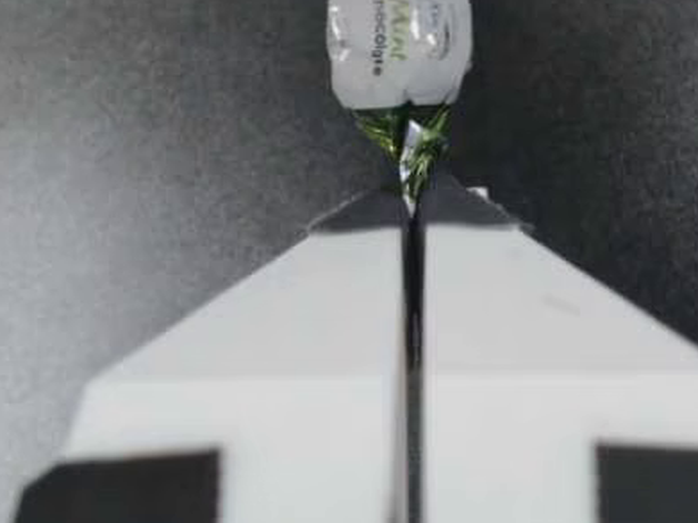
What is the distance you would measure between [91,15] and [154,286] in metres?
0.105

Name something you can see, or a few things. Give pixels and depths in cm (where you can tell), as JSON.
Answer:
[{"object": "dark table", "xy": [36, 132], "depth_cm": 40.6}, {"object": "candy", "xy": [400, 31]}]

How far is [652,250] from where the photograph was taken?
14.47 inches

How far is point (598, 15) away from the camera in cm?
38.9

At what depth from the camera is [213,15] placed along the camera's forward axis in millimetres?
408

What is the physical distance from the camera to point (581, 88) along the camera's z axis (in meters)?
0.384

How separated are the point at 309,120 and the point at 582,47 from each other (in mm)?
98

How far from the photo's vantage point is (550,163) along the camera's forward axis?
37.8 cm

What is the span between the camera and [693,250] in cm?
36.6

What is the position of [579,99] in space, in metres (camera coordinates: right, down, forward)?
(0.078, -0.055, 0.383)

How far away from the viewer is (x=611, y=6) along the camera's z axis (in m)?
0.390

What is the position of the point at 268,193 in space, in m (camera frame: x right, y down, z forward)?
(-0.027, -0.023, 0.388)

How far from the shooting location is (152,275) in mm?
387

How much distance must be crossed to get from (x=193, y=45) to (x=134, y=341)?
4.23 inches

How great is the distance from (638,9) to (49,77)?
210mm
